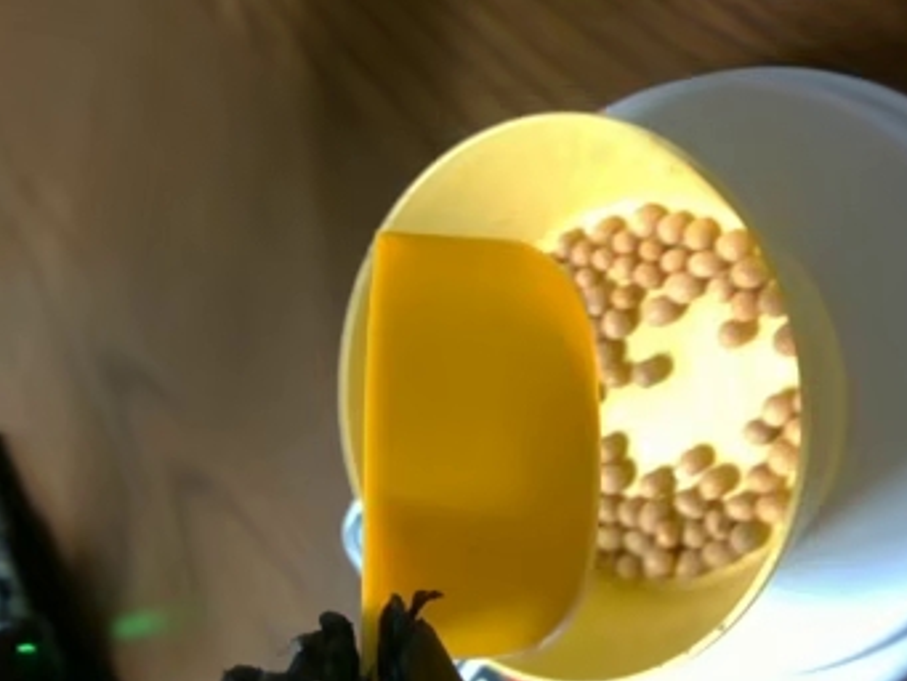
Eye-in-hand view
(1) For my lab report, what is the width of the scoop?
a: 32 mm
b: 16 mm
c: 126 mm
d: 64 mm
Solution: a
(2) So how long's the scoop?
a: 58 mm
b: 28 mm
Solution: a
